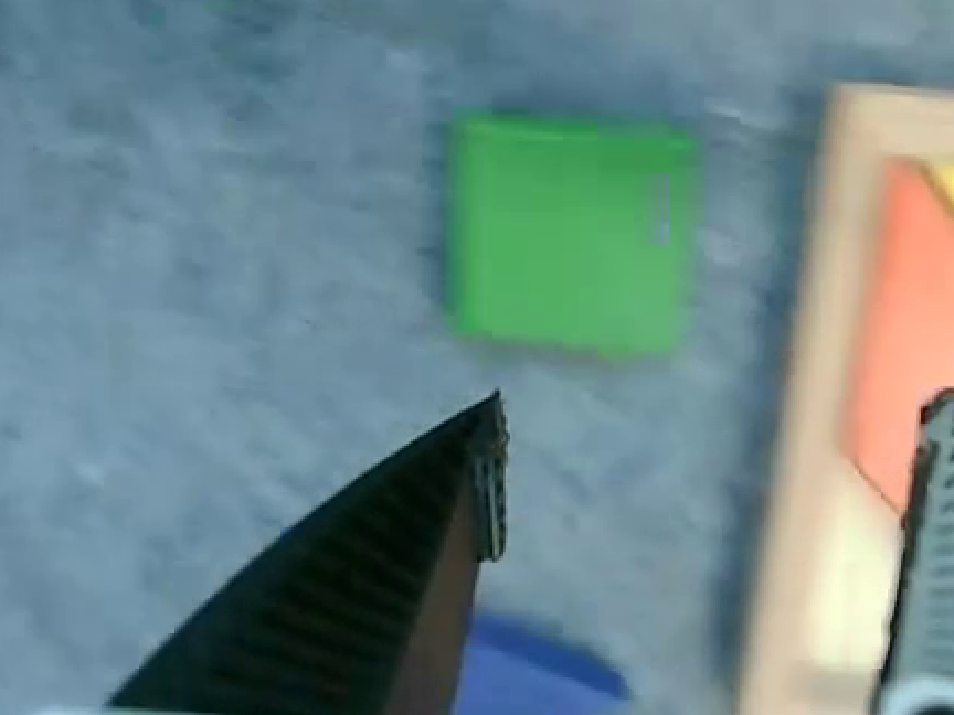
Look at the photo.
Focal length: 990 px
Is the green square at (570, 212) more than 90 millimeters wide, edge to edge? No.
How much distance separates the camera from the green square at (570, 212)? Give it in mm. Roughly 150 millimeters.
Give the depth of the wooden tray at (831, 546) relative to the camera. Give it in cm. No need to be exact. Roughly 18 centimeters.
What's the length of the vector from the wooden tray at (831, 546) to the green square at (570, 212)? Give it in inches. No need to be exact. Roughly 3 inches.
